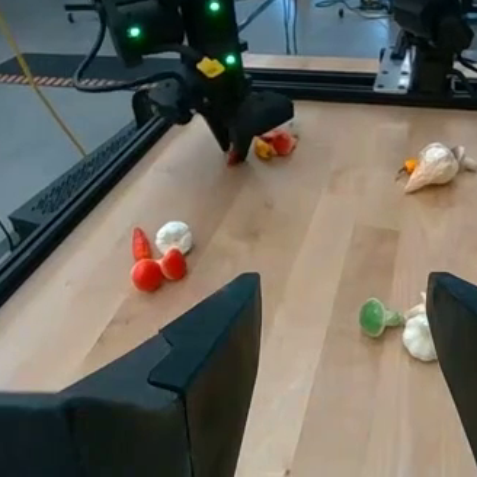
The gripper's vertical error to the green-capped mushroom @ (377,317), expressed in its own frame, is 6 in down.
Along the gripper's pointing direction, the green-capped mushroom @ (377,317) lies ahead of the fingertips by 9 in.
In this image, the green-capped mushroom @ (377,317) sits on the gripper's right.
